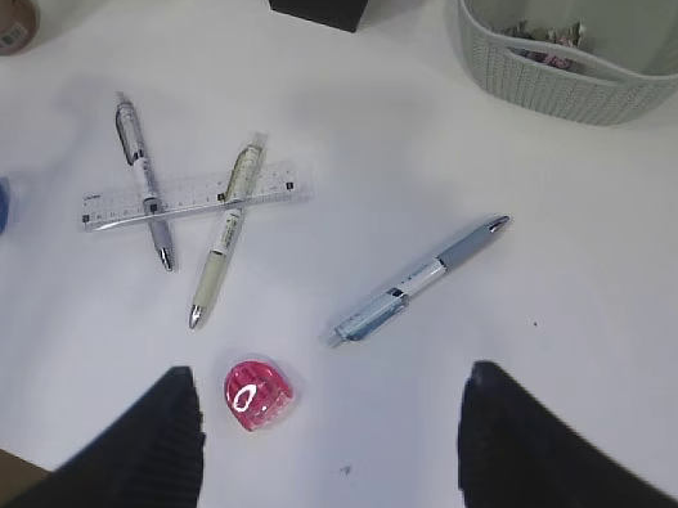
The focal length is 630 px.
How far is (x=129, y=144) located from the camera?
47.0cm

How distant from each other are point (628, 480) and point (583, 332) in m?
0.347

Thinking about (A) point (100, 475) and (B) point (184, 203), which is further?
(B) point (184, 203)

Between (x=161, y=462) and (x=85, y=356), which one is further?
(x=85, y=356)

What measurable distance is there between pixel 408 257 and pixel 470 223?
4.8cm

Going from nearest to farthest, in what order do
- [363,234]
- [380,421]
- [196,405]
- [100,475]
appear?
[100,475]
[196,405]
[380,421]
[363,234]

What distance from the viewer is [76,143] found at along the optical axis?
48.6cm

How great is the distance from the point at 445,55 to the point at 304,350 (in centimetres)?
23.9

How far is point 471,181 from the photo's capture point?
44.0 cm

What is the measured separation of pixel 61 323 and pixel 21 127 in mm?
164

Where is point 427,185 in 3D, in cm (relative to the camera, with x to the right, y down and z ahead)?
(6.2, -4.8, 44.3)

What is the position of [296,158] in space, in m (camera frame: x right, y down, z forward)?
(-0.031, -0.070, 0.461)

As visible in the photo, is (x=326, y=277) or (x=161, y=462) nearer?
(x=161, y=462)

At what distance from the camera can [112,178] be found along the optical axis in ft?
1.558

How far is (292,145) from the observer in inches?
18.26

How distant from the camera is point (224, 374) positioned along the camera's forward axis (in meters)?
0.426

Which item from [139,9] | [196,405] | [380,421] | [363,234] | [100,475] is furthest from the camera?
[139,9]

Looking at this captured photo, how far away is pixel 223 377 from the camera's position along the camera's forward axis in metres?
0.426

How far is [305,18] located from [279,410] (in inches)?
11.63

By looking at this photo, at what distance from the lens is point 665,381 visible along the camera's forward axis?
39.2cm

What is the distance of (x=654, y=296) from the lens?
40.5 cm

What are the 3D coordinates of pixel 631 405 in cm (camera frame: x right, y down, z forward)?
(17.8, 9.2, 39.0)

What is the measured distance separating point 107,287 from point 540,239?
11.96 inches
